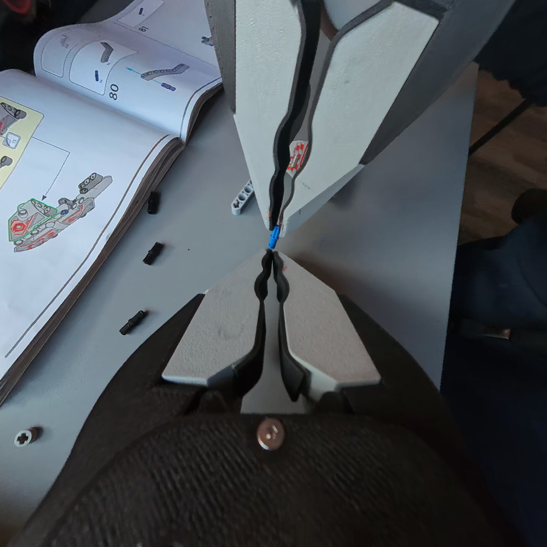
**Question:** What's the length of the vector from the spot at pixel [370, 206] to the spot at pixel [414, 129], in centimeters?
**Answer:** 10.6 cm

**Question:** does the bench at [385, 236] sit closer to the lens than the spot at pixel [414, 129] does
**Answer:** Yes

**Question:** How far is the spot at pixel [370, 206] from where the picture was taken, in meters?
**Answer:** 0.188 m

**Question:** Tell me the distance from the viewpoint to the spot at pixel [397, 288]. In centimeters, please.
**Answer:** 17.0 cm

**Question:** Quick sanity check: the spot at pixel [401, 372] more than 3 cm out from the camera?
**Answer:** Yes

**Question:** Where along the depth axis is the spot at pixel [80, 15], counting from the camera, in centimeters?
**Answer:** 20.7 cm

